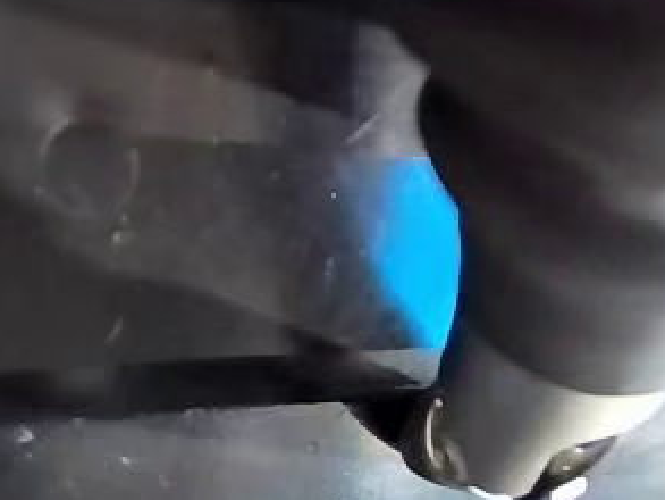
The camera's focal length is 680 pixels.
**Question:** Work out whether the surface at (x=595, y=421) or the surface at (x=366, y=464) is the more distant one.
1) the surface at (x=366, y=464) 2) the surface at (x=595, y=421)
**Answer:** 1) the surface at (x=366, y=464)

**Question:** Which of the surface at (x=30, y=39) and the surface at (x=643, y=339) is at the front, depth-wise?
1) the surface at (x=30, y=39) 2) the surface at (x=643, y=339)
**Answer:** 2) the surface at (x=643, y=339)

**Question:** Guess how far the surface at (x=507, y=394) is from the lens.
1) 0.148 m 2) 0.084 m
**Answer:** 2) 0.084 m

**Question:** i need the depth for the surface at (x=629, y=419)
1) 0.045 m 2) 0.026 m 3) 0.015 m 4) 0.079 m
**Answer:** 4) 0.079 m

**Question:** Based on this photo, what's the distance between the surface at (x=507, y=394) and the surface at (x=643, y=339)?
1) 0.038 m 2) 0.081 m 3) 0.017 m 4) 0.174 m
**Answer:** 3) 0.017 m

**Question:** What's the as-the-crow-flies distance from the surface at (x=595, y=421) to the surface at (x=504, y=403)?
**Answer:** 0.011 m

